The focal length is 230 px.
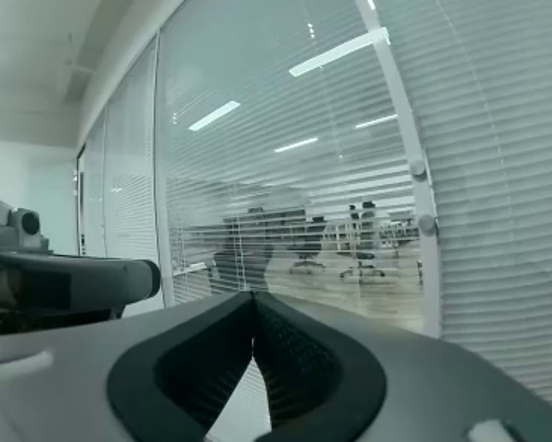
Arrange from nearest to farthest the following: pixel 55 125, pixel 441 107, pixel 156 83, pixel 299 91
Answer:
pixel 441 107 < pixel 299 91 < pixel 156 83 < pixel 55 125

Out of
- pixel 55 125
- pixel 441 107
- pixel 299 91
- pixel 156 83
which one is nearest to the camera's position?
pixel 441 107

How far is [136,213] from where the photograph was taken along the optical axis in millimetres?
1042

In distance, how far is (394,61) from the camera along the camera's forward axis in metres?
0.35

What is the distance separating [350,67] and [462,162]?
28.7cm

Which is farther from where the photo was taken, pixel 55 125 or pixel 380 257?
pixel 55 125

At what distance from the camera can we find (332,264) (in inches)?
19.24

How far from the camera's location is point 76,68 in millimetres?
1634

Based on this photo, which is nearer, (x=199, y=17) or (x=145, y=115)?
(x=199, y=17)

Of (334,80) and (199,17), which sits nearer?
(334,80)

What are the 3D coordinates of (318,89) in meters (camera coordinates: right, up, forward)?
(0.100, 0.289, 0.452)

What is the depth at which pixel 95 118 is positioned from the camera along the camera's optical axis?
62.01 inches

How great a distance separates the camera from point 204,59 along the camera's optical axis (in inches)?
25.85

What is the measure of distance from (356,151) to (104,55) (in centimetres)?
254.6

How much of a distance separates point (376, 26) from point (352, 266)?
50.2 centimetres

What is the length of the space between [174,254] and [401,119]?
33.84 inches

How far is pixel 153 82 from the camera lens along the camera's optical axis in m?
0.88

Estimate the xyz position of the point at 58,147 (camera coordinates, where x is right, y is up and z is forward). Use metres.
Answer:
(-2.846, 0.881, 2.124)

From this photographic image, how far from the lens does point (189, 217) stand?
77.2 cm

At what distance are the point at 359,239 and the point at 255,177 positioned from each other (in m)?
0.30

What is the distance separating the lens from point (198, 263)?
30.13 inches

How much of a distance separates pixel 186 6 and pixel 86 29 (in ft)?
5.23

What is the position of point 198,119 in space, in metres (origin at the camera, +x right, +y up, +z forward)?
(-0.264, 0.342, 0.698)
